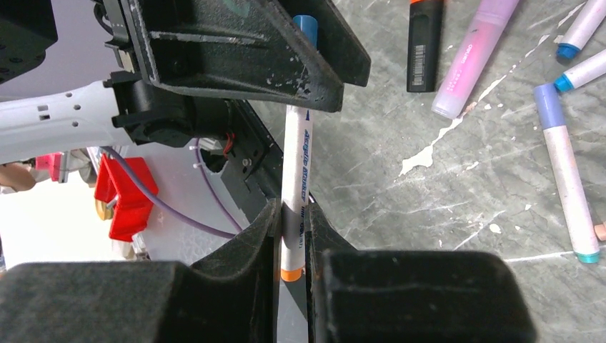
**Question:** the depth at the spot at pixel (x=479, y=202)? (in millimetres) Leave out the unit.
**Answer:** 251

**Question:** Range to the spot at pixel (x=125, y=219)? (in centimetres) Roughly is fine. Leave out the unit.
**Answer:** 65

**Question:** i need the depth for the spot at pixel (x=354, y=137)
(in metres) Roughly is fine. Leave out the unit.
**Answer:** 0.33

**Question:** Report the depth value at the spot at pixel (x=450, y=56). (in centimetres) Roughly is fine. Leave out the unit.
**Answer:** 26

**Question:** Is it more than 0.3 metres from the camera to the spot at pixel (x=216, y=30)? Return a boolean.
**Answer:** False

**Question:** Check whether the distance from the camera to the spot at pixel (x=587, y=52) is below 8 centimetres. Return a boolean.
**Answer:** False

